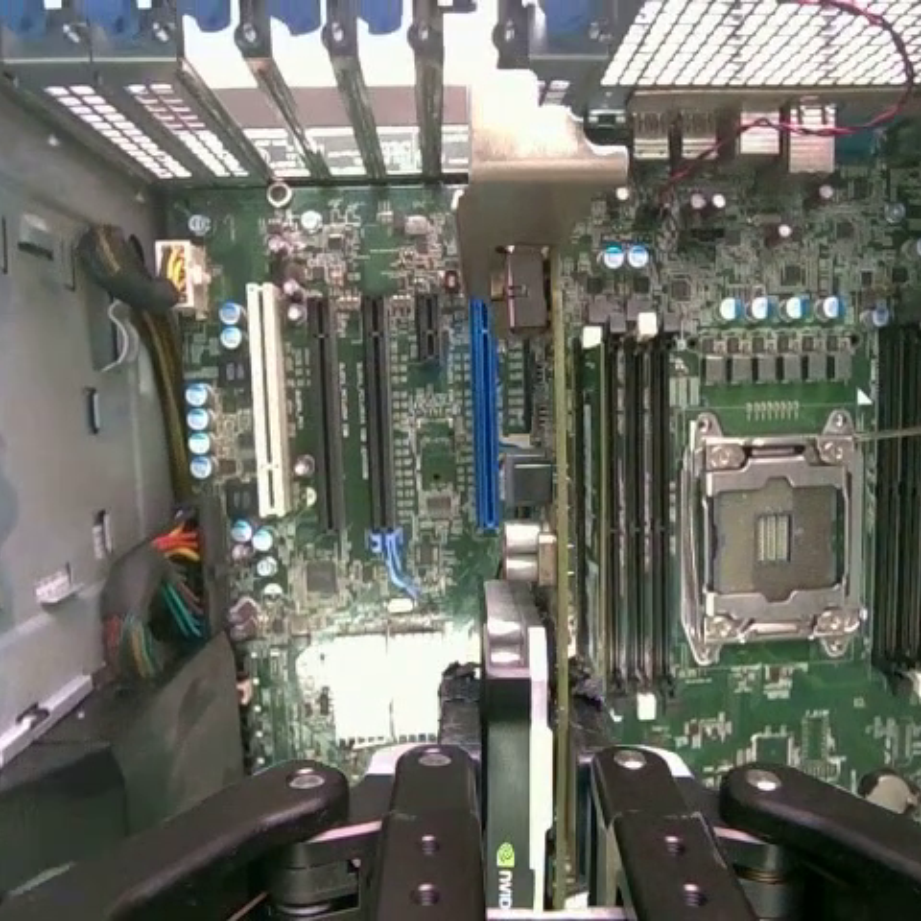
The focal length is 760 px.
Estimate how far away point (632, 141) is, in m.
0.275
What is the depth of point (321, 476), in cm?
29.0
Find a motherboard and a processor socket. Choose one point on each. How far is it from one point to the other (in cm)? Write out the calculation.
Motherboard: at (776, 327), depth ≈ 29.8 cm
Processor socket: at (772, 522), depth ≈ 30.4 cm
Difference in the image plane ≈ 7.8 cm
Depth difference = 30.4 − 29.8 = 0.6 cm
Distance = √(difference in the image plane² + depth difference²) = √(7.8² + 0.6²) = 7.8 cm
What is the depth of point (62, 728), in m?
0.191
